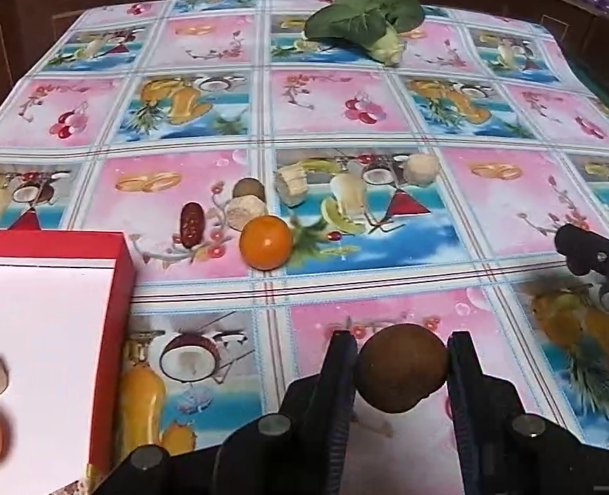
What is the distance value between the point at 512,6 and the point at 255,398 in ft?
5.091

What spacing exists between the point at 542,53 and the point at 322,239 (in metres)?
0.532

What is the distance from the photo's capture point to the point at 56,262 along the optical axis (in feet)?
0.780

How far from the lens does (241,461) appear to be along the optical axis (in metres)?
0.071

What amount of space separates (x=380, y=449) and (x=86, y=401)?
14.8 centimetres

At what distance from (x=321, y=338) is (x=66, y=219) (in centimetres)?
20.6

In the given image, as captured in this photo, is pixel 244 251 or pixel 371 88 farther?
pixel 371 88

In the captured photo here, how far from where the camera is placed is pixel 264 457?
72mm

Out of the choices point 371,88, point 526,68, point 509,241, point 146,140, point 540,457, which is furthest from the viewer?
point 526,68

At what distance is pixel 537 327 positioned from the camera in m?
0.241

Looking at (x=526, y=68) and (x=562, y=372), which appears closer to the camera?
(x=562, y=372)

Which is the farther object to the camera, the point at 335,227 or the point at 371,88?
the point at 371,88

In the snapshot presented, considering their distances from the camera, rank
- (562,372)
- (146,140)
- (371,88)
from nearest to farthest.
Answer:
(562,372) → (146,140) → (371,88)

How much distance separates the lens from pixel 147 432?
0.194 metres

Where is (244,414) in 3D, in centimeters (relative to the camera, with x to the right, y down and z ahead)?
(-3.3, 8.2, 20.4)

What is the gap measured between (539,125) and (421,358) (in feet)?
1.374

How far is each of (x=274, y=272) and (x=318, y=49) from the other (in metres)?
0.342

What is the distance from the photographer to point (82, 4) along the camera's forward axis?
107.3 centimetres

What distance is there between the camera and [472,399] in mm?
83

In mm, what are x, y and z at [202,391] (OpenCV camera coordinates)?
(-55, 73, 212)

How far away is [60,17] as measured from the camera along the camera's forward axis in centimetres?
108.6

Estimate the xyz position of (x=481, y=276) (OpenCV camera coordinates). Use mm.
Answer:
(117, 20, 269)

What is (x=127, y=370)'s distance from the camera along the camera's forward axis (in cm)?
21.6
